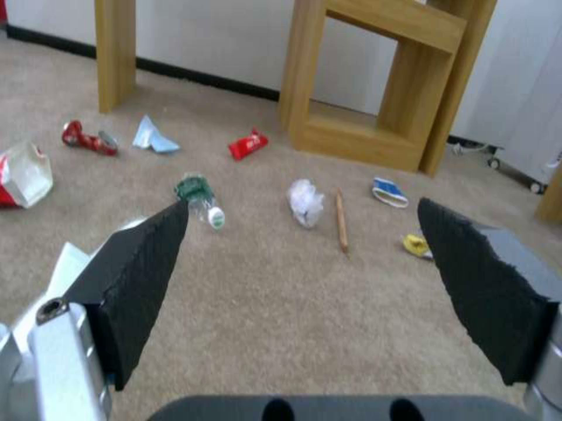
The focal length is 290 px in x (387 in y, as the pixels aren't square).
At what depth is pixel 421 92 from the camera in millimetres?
1229

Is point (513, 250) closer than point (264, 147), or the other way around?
point (513, 250)

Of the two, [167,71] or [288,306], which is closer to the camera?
[288,306]

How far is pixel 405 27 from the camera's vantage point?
3.361 ft

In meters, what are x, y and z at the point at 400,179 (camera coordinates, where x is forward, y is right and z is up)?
(1.150, 0.494, 0.091)

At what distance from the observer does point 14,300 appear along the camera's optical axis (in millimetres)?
375

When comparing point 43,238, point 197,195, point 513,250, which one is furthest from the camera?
point 197,195

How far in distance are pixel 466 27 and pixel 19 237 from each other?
149.4 centimetres

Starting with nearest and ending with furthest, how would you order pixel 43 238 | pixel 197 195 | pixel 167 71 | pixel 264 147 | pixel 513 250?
pixel 513 250 → pixel 43 238 → pixel 197 195 → pixel 264 147 → pixel 167 71

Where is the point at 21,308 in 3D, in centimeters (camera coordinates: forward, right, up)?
(36.9, -34.7, -10.1)

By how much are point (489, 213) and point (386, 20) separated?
2.300ft

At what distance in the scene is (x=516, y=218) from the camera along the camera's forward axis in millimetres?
1128

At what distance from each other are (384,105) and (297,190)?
39.66 inches

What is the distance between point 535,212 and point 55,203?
1.718m

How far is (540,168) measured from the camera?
1.506m

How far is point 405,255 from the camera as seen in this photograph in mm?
708

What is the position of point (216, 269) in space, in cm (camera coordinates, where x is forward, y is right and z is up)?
(51.2, -11.7, -8.5)

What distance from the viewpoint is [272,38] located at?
1555 millimetres

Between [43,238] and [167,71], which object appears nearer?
[43,238]

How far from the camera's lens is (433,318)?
0.553m

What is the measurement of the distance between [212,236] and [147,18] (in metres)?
1.240

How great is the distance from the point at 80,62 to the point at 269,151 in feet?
3.277

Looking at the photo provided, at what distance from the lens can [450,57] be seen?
1100 mm
